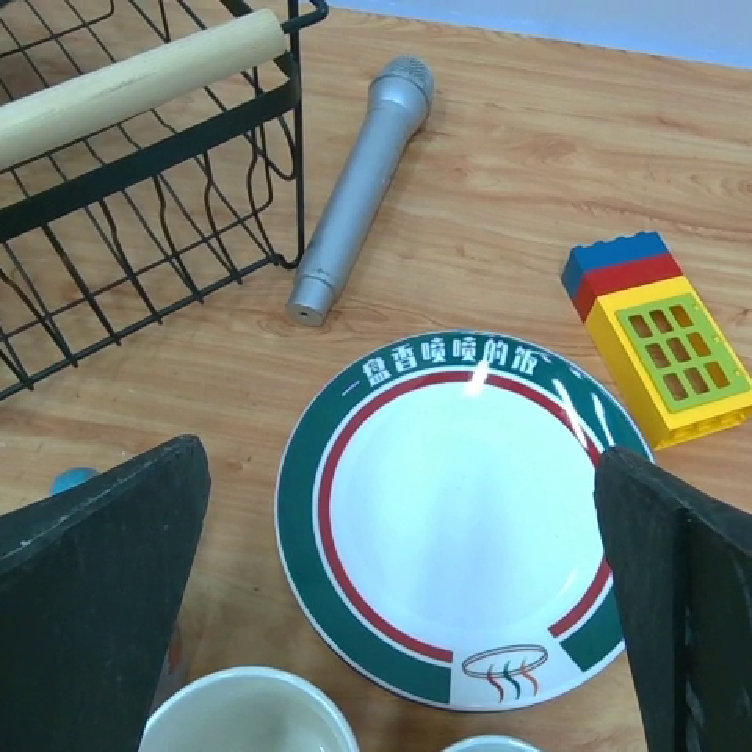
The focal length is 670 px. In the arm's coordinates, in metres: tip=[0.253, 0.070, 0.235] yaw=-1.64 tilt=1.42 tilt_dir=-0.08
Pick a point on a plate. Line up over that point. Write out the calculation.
Plate: at (439, 541)
Spot straight below the gripper: (386, 624)
Error right in the image ≈ 0.026 m
Error up in the image ≈ 0.043 m
Image right, in the arm's axes = (cos(yaw), sin(yaw)) = (cos(-1.64), sin(-1.64)) = (-0.069, -0.998)
Image up, in the arm's axes = (-sin(yaw), cos(yaw)) = (0.998, -0.069)
Move = error right × image right + error up × image up = 0.026 × (-0.069, -0.998) + 0.043 × (0.998, -0.069) = (0.041, -0.029) m
Target = tip + move = (0.253, 0.070) + (0.041, -0.029) = (0.294, 0.041) m
Length of the move = √(0.041² + (-0.029)²) = 0.050 m
Lined up before the move (within 0.02 m)? 0.050 ≥ 0.02, so no
